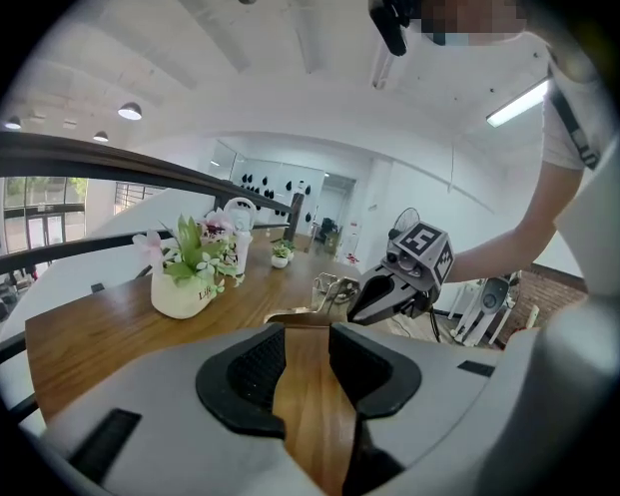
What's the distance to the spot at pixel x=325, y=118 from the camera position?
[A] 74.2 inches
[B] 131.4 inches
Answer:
A
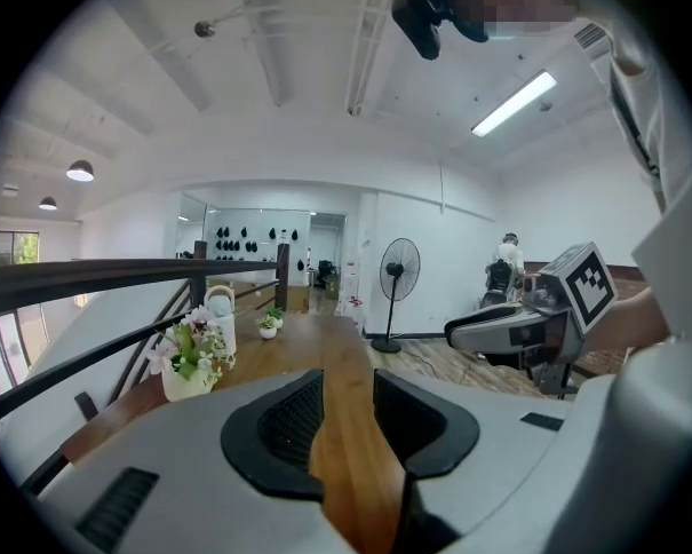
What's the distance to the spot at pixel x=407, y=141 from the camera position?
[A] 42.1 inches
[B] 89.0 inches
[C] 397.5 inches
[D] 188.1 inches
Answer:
B
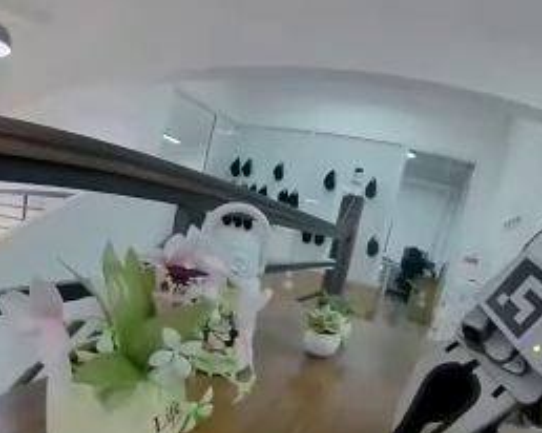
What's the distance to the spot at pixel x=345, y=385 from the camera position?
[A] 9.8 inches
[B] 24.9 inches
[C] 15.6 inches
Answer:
C
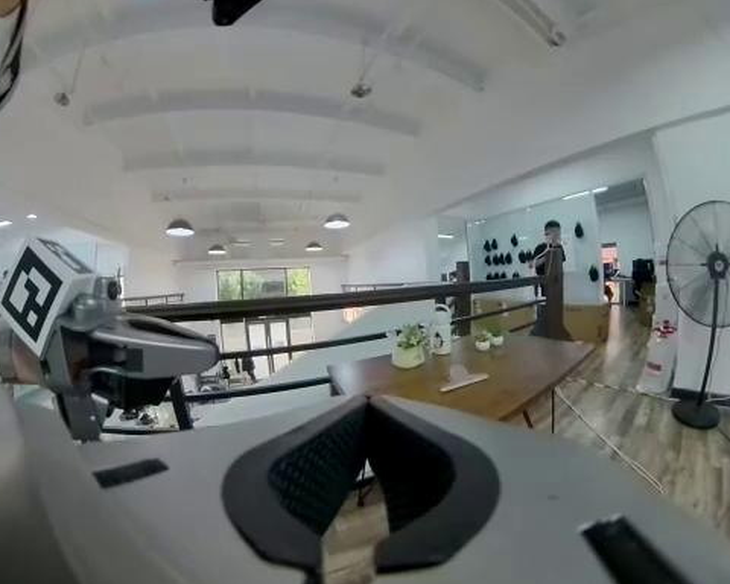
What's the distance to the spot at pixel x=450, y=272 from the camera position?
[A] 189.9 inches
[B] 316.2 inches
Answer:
A
